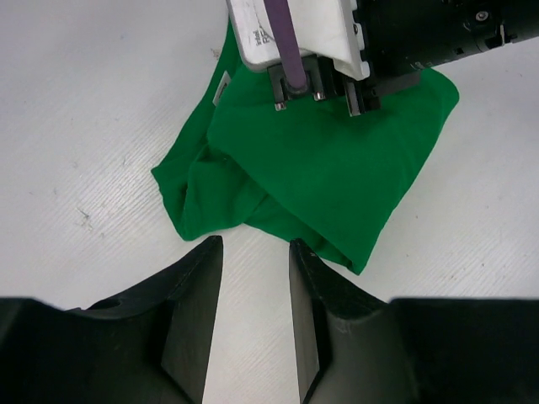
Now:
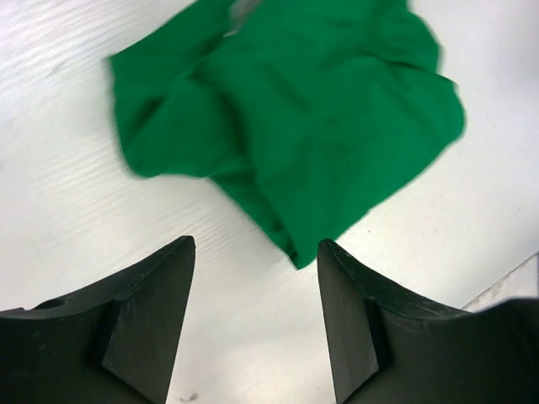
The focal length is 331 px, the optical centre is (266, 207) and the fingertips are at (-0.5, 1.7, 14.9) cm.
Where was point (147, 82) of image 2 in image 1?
[178, 176]
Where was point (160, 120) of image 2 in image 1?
[190, 196]
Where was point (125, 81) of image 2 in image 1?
[164, 181]
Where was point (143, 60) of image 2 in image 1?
[172, 163]
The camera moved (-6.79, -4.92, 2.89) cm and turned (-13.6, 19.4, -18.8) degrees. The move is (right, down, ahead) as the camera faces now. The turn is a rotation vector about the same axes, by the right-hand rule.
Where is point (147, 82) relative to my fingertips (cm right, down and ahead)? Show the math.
Match in image 1: (178, 176)
Lens distortion: small
With the camera's turn undone = (178, 176) rotated by (13.6, -19.4, 18.8) degrees = (65, 26)
Parallax in x = 65 − 147 = -82 px
Pixels from centre = 65 − 266 = -201 px
Depth = (focal length × move right − pixels from centre × move ahead) ÷ parallax = (331 × (-6.79) − (-201) × 2.89) ÷ (-82) = (-2247.49 − (-580.89)) ÷ (-82) = -1666.6 ÷ (-82) = 20.3 cm
Right of the camera = (x − centre x) × depth ÷ focal length = (147 − 266) × 20.3 ÷ 331 = -7.3 cm
Down from the camera = (y − centre y) × depth ÷ focal length = (82 − 207) × 20.3 ÷ 331 = -7.7 cm
Offset = (right, down, depth) − fingertips = (-7.3, -7.7, 20.3) − (-0.5, 1.7, 14.9) = (-6.8, -9.4, 5.4) cm
Between the fingers? no
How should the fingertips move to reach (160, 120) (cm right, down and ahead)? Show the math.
Match in image 1: (190, 196)
Lens distortion: small
With the camera's turn undone = (190, 196) rotated by (13.6, -19.4, 18.8) degrees = (75, 57)
Parallax in x = 75 − 160 = -85 px
Pixels from centre = 75 − 266 = -191 px
Depth = (focal length × move right − pixels from centre × move ahead) ÷ parallax = (331 × (-6.79) − (-191) × 2.89) ÷ (-85) = (-2247.49 − (-551.99)) ÷ (-85) = -1695.5 ÷ (-85) = 19.9 cm
Right of the camera = (x − centre x) × depth ÷ focal length = (160 − 266) × 19.9 ÷ 331 = -6.4 cm
Down from the camera = (y − centre y) × depth ÷ focal length = (120 − 207) × 19.9 ÷ 331 = -5.2 cm
Offset = (right, down, depth) − fingertips = (-6.4, -5.2, 19.9) − (-0.5, 1.7, 14.9) = (-5.9, -6.9, 5.0) cm
Between the fingers? no
